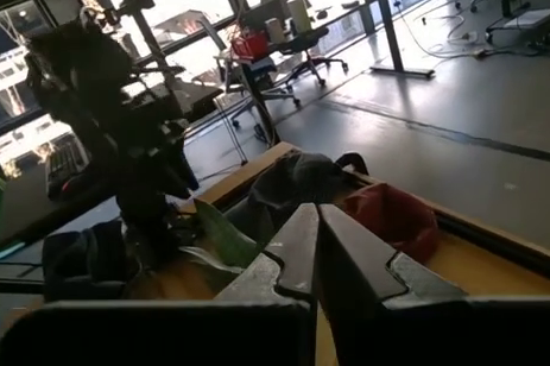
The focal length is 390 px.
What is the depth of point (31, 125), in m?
3.236
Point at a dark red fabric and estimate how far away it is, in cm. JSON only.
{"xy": [393, 215], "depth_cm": 62.6}
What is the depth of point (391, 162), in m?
2.421
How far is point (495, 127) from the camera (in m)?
2.343
